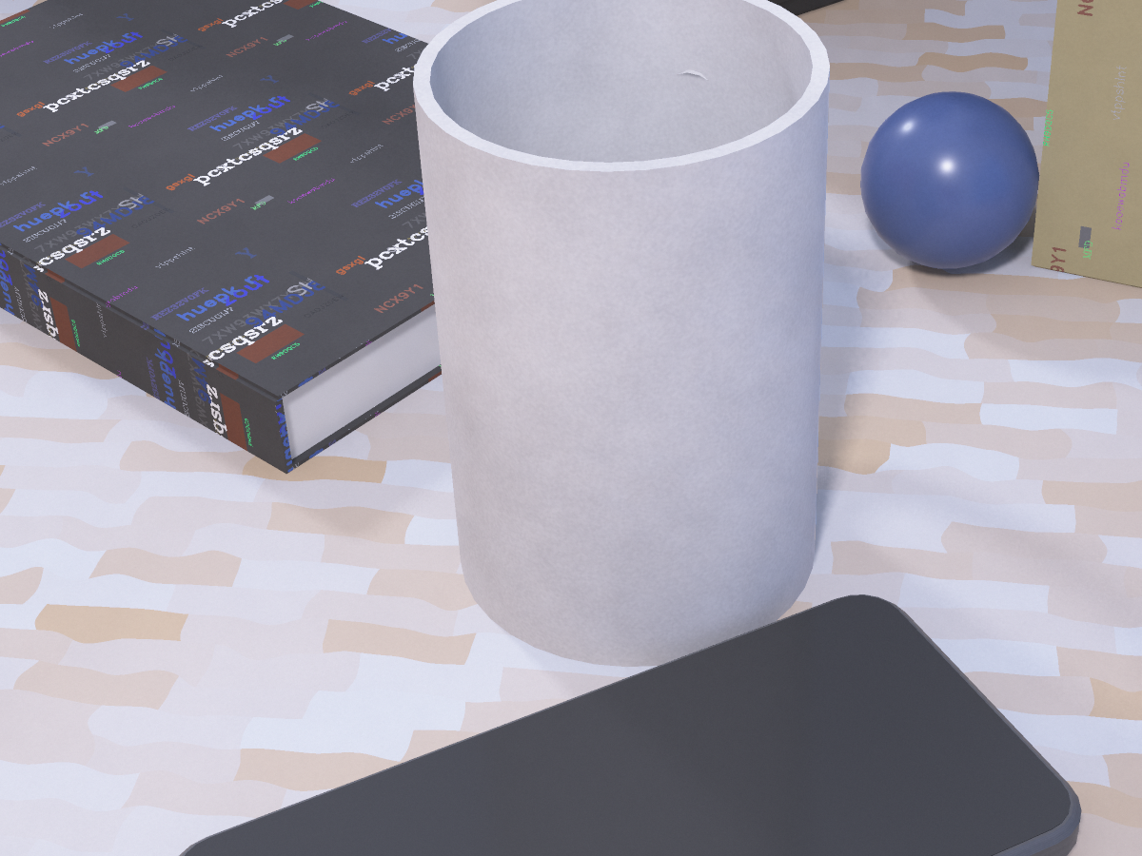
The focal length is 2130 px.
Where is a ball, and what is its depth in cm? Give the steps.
Position in the image: (949, 180)
Edges: (860, 180), (1038, 180)
Apparent size = 1038 - 860 = 178 px
Real size ≈ 4.2 cm
Depth = focal length * real size / apparent size = 2130 * 4.2 / 178 = 50.3 cm
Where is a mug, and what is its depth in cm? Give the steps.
Position in the image: (629, 314)
Edges: (438, 333), (820, 333)
Apparent size = 820 - 438 = 382 px
Real size ≈ 7.2 cm
Depth = focal length * real size / apparent size = 2130 * 7.2 / 382 = 40.1 cm
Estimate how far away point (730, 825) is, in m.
0.37
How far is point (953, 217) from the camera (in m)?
0.50
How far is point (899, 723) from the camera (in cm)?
39.1
